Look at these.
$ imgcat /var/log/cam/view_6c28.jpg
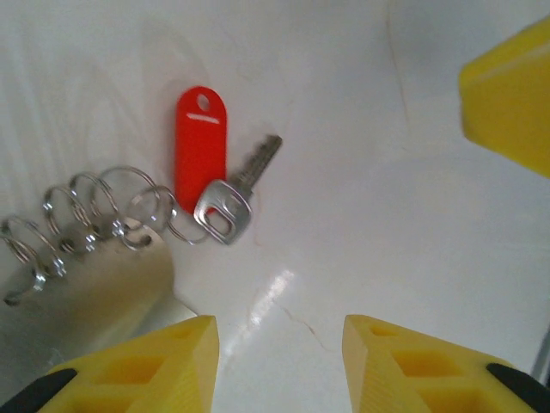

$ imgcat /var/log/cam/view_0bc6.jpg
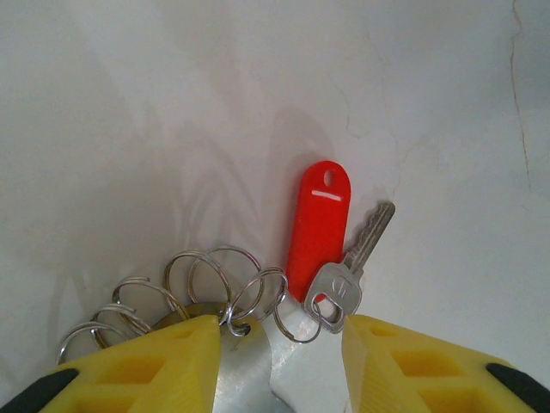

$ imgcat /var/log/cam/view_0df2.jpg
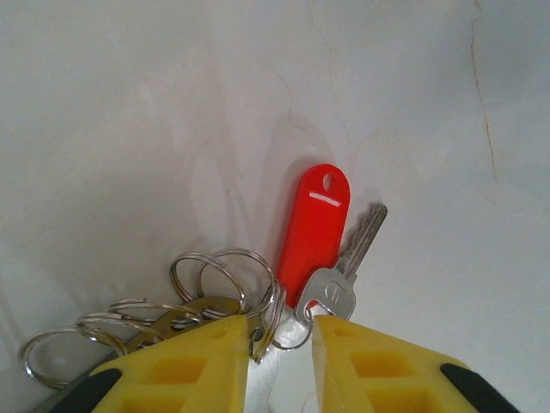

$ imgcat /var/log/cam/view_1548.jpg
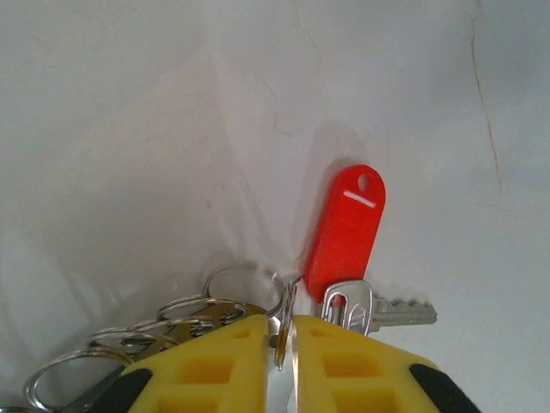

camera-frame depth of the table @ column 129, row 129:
9 cm.
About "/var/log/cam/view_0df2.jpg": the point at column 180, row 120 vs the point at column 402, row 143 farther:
The point at column 402, row 143.
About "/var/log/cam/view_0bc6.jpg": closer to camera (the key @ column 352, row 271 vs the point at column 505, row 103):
The key @ column 352, row 271.
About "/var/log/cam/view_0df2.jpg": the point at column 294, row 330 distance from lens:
11 cm.
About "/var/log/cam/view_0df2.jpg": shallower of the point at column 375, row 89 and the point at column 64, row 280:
The point at column 64, row 280.
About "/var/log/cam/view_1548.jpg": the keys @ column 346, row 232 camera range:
11 cm.
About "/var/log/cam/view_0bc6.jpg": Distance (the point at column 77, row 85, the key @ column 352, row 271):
10 cm.
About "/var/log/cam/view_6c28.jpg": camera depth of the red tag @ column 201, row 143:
13 cm.
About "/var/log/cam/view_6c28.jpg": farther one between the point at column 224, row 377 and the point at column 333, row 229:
The point at column 333, row 229.
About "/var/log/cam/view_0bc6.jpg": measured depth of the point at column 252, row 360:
11 cm.
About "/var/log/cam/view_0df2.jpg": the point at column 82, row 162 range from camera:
9 cm.
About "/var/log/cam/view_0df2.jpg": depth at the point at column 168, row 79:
10 cm.
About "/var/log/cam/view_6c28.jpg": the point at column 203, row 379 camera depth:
8 cm.
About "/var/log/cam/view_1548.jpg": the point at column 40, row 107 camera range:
8 cm.
